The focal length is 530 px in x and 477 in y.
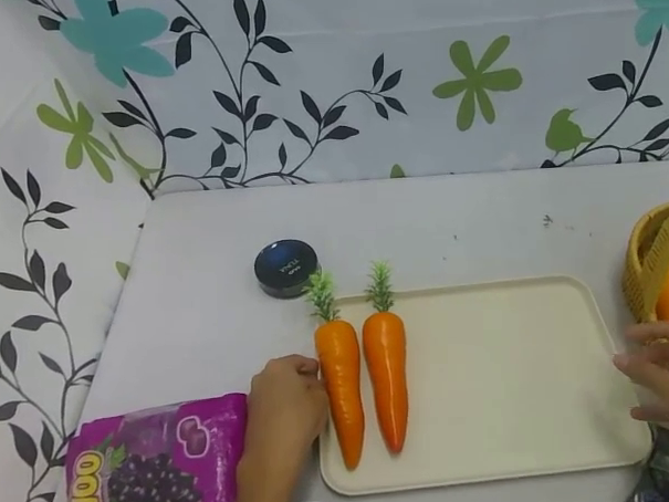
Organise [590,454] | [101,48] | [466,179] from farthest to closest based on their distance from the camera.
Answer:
[466,179] → [101,48] → [590,454]

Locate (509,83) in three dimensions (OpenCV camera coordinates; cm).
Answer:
(20.2, -21.4, 58.5)

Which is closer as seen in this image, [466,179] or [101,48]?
[101,48]

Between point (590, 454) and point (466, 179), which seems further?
point (466, 179)

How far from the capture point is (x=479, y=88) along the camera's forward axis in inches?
23.14

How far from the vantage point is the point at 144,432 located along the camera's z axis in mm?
506

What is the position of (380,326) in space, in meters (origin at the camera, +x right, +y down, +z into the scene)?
(0.049, 0.086, 0.557)

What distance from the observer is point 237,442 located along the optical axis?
18.81 inches

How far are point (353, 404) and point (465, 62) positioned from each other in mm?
408

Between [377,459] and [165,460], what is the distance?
7.22 inches

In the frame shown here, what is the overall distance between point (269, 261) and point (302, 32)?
278 mm

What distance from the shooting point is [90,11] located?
0.51 meters

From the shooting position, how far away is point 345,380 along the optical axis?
532 mm

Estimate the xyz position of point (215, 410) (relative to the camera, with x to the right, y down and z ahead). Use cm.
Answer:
(-10.2, 15.4, 49.4)

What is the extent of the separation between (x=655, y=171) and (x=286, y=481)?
62.5cm

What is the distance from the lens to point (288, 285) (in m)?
0.62

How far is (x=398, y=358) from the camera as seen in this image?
54.3 cm

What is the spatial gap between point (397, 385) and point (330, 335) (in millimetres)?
85

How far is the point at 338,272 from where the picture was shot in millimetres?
640

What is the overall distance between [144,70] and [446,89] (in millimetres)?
331

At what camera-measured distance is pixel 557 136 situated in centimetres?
65.5

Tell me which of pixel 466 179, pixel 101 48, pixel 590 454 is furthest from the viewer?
pixel 466 179
